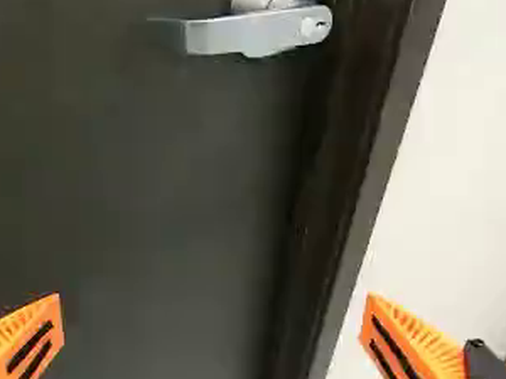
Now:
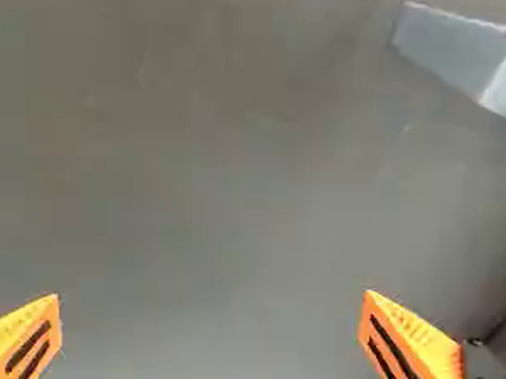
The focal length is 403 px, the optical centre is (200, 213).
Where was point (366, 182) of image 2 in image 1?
[177, 106]
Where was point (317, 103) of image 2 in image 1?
[132, 72]
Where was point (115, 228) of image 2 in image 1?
[51, 178]
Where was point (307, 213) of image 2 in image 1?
[155, 133]
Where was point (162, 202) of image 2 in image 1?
[73, 153]
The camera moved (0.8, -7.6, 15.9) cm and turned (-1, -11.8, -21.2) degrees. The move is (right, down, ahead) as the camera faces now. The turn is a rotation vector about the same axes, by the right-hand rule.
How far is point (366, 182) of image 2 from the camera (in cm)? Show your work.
In image 1: (177, 106)
Lens distortion: small
Corrected for the turn = (177, 106) rotated by (1, 11.8, 21.2) degrees = (302, 111)
Disparity in y = 111 − 182 = -71 px
Pixels from centre = 111 − 213 = -102 px
Depth = (focal length × move down − pixels from centre × move ahead) / disparity = (403 × (-7.6) − (-102) × 15.9) / (-71) = (-3062.8 − (-1621.8)) / (-71) = -1441 / (-71) = 20.3 cm
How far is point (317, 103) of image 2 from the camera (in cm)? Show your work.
In image 1: (132, 72)
Lens distortion: small
Corrected for the turn = (132, 72) rotated by (1, 11.8, 21.2) degrees = (271, 64)
Disparity in x = 271 − 317 = -46 px
Pixels from centre = 271 − 200 = 71 px
Depth = (focal length × move right − pixels from centre × move ahead) / disparity = (403 × 0.8 − 71 × 15.9) / (-46) = (322.4 − 1128.9) / (-46) = -806.5 / (-46) = 17.5 cm
